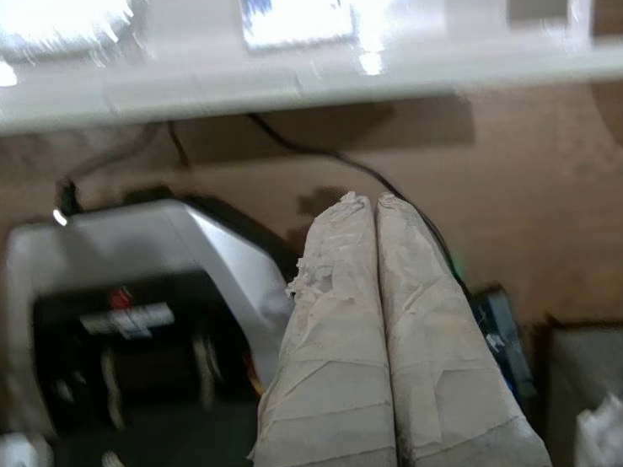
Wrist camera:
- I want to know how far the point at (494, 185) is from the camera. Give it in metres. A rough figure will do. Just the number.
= 0.93
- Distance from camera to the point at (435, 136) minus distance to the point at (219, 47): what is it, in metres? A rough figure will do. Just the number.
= 0.38
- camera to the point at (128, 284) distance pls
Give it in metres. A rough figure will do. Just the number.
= 0.75
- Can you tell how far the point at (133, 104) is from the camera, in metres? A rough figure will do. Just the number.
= 0.35
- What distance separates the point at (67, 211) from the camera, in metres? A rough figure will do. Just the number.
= 0.77
